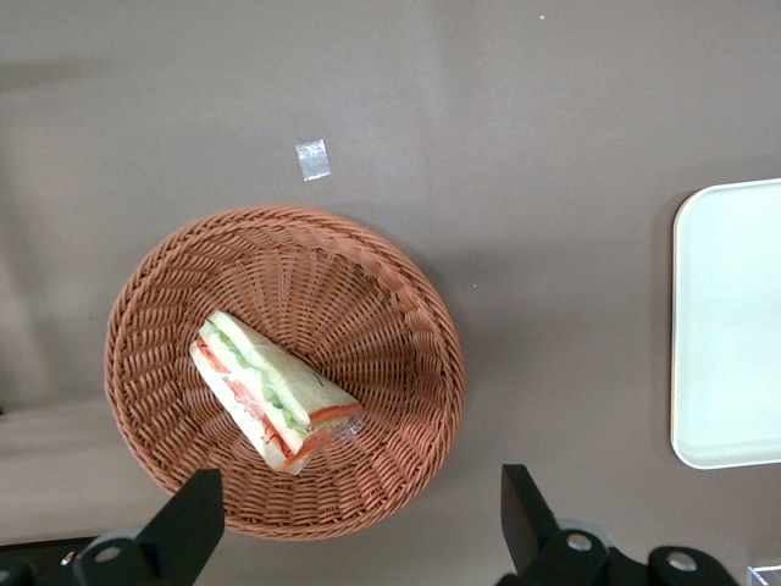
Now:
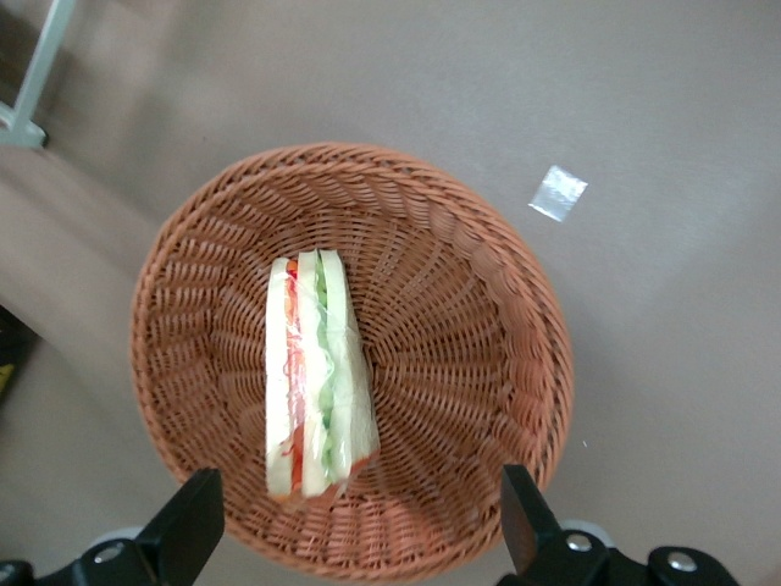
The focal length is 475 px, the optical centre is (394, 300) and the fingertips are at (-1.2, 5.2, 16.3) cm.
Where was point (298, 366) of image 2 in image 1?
[241, 391]
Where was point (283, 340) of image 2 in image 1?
[223, 383]
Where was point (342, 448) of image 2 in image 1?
[296, 410]
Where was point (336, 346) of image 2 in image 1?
[254, 360]
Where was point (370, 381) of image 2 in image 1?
[307, 366]
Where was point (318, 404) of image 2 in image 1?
[265, 398]
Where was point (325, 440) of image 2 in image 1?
[283, 414]
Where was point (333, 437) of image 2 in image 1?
[288, 410]
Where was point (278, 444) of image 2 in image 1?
[260, 439]
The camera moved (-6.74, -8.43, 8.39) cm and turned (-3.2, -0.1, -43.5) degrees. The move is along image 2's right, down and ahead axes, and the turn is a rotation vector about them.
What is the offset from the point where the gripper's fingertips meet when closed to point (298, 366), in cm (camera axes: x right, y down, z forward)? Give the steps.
Same point in image 1: (241, 391)
Lens distortion: small
Corrected for the turn = (241, 391) rotated by (3.2, 0.1, 43.5) degrees = (231, 237)
Parallax in y = 237 - 366 = -129 px
Pixels from centre = 237 - 300 = -63 px
Depth = (focal length * move down - pixels from centre * move ahead) / parallax = (475 * (-8.43) - (-63) * 8.39) / (-129) = (-4004.25 - (-528.57)) / (-129) = -3475.68 / (-129) = 26.9 cm
Right of the camera = (x - centre x) * depth / focal length = (298 - 394) * 26.9 / 475 = -5.4 cm
Down from the camera = (y - centre y) * depth / focal length = (366 - 300) * 26.9 / 475 = 3.7 cm
From the fingertips = (right, down, depth) - fingertips = (-5.4, 3.7, 26.9) - (-1.2, 5.2, 16.3) = (-4.2, -1.5, 10.6) cm
Between the fingers? no
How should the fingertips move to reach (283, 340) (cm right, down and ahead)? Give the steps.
Same point in image 1: (223, 383)
Lens distortion: small
Corrected for the turn = (223, 383) rotated by (3.2, 0.1, 43.5) degrees = (223, 219)
Parallax in y = 219 - 340 = -121 px
Pixels from centre = 219 - 300 = -81 px
Depth = (focal length * move down - pixels from centre * move ahead) / parallax = (475 * (-8.43) - (-81) * 8.39) / (-121) = (-4004.25 - (-679.59)) / (-121) = -3324.66 / (-121) = 27.5 cm
Right of the camera = (x - centre x) * depth / focal length = (283 - 394) * 27.5 / 475 = -6.4 cm
Down from the camera = (y - centre y) * depth / focal length = (340 - 300) * 27.5 / 475 = 2.3 cm
From the fingertips = (right, down, depth) - fingertips = (-6.4, 2.3, 27.5) - (-1.2, 5.2, 16.3) = (-5.2, -2.9, 11.2) cm
Between the fingers? no
